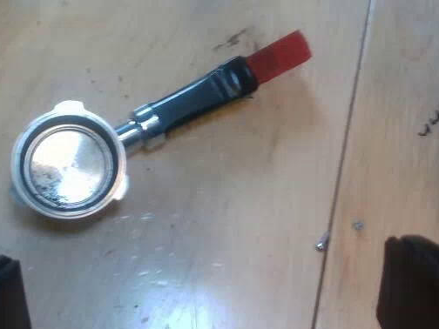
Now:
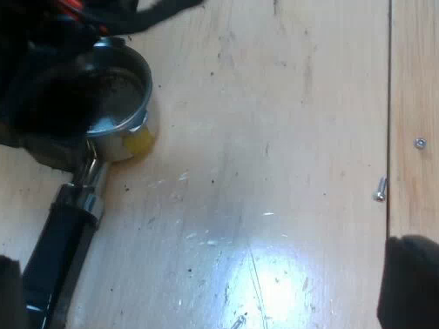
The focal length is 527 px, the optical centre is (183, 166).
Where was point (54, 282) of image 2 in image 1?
hidden
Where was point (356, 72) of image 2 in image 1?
[315, 150]
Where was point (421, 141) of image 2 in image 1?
[359, 223]
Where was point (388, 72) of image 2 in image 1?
[342, 156]
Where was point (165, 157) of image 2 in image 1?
[131, 194]
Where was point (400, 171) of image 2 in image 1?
[337, 246]
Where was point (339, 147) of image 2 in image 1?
[289, 215]
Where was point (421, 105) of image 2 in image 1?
[364, 191]
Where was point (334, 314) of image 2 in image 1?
out of view
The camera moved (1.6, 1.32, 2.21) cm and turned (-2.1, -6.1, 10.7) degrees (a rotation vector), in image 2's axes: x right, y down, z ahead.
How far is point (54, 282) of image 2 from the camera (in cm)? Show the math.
Same point in image 1: hidden, so can't triangulate
Estimated depth ~ 25.6 cm
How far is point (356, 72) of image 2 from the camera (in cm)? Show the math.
Same point in image 1: (315, 150)
Lens distortion: small
Corrected for the turn = (315, 150) rotated by (2.1, 6.1, -10.7) degrees = (369, 99)
Parallax in y = 99 - 72 = 27 px
Pixels from centre = 99 - 166 = -67 px
Depth = (focal length * move down - pixels from centre * move ahead) / parallax = (527 * 1.32 - (-67) * 2.21) / 27 = (695.64 - (-148.07)) / 27 = 843.71 / 27 = 31.2 cm
